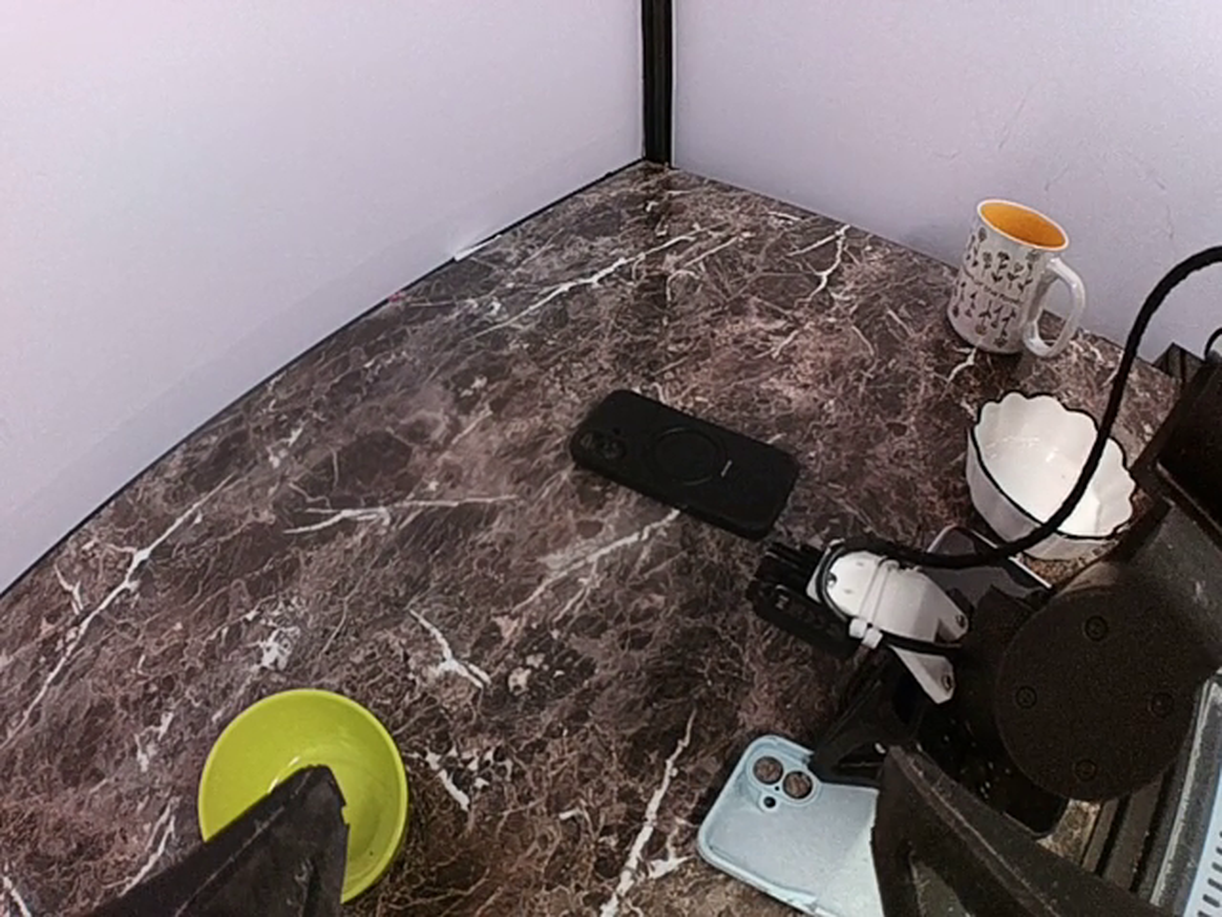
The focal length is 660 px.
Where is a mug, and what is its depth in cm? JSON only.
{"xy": [1012, 266], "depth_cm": 45.3}
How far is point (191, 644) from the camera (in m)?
0.368
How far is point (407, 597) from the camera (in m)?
0.392
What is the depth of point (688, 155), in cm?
87.0
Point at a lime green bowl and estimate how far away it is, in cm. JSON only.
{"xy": [294, 730], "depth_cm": 30.0}
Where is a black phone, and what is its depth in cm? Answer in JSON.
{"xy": [680, 459], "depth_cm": 44.1}
